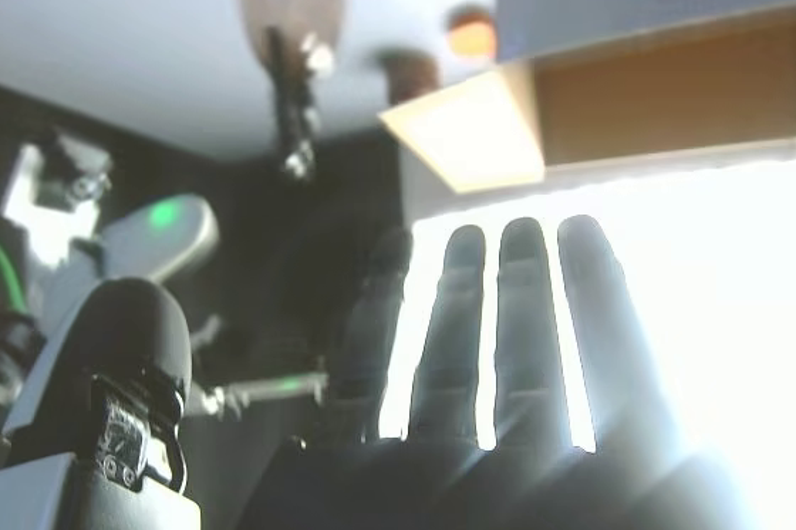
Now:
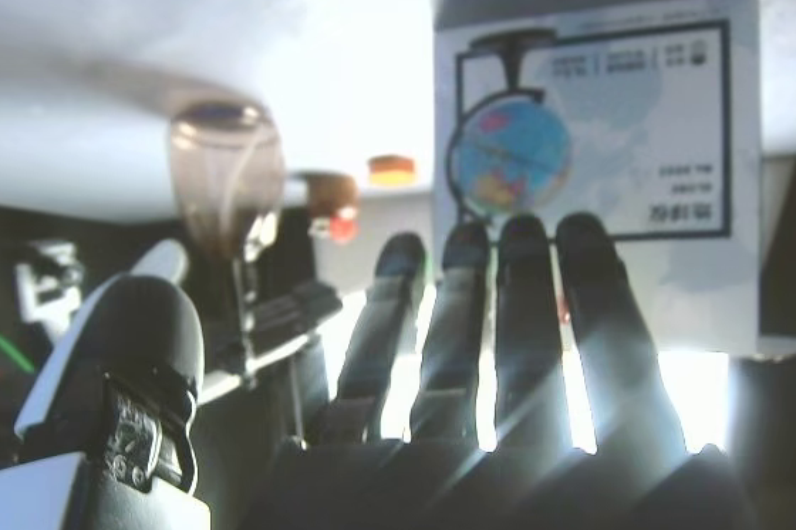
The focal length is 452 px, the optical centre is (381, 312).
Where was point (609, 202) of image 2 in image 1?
out of view
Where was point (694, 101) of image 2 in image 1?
out of view
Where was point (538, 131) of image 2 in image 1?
out of view
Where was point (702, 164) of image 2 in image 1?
out of view
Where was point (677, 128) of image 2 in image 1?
out of view
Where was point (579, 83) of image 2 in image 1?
out of view
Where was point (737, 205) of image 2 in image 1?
out of view
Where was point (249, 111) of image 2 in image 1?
out of view
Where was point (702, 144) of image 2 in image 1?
out of view
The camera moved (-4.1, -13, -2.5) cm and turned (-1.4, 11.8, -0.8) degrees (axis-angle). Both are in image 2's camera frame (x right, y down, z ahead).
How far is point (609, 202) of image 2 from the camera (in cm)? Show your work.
Same point in image 1: out of view, so can't triangulate
Depth ≈ 22.1 cm
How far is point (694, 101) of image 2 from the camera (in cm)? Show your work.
Same point in image 1: out of view, so can't triangulate
Depth ≈ 21.0 cm
